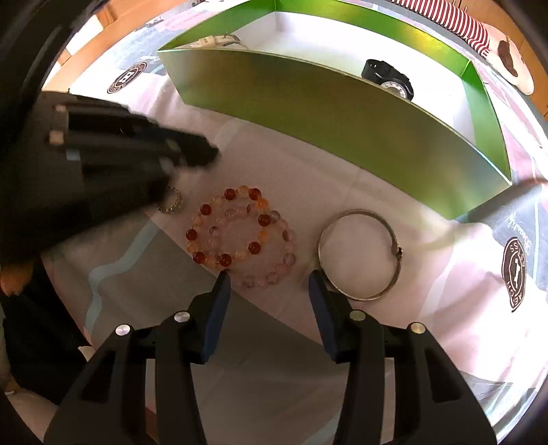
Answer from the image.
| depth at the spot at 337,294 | 91 mm |
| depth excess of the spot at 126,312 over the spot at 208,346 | 57 mm |
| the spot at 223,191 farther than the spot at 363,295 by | 28 mm |
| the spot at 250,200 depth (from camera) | 142 mm |
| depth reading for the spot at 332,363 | 108 mm |
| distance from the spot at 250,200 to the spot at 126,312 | 129 mm |
